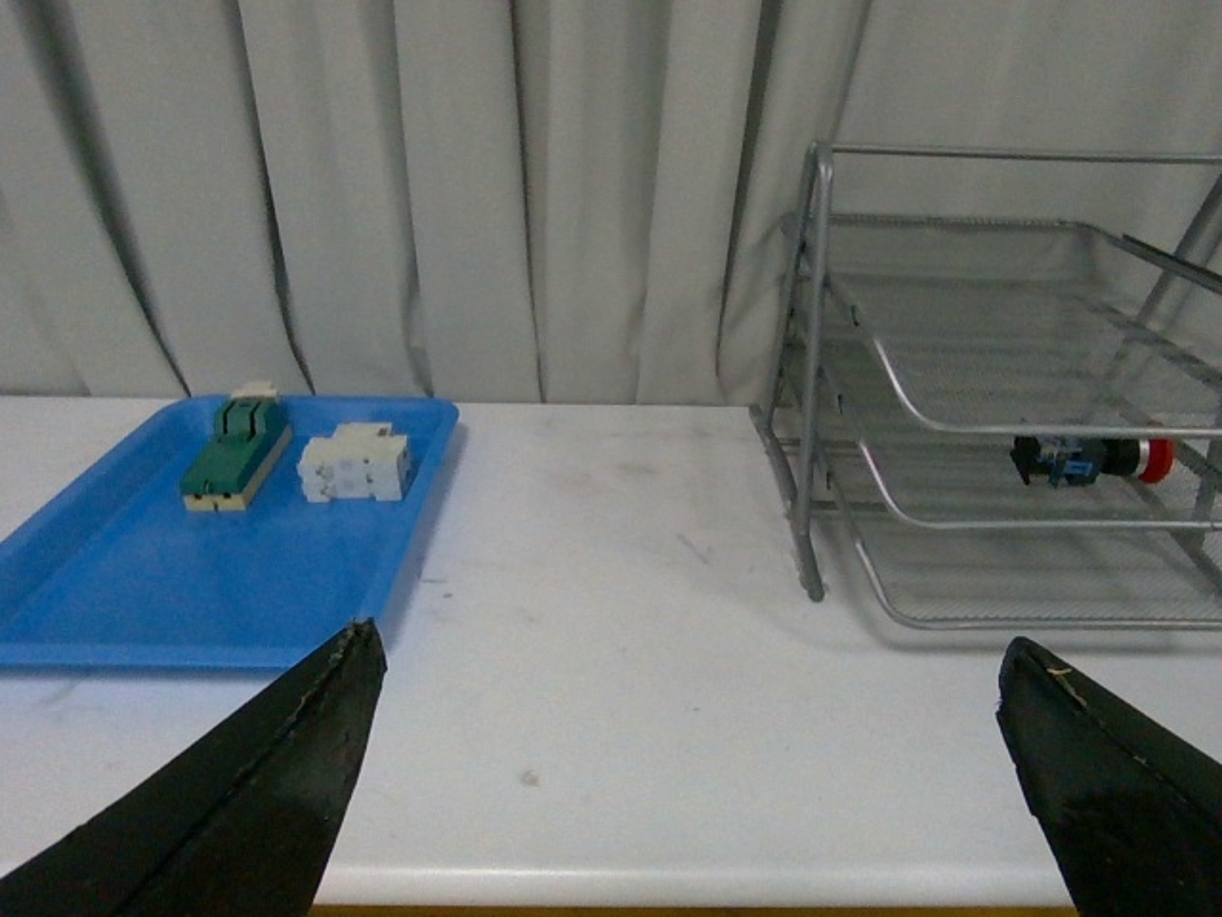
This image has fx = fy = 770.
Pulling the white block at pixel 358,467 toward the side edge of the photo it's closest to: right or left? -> left
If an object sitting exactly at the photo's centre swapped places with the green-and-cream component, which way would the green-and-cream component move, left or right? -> right
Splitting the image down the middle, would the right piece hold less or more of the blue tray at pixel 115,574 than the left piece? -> less
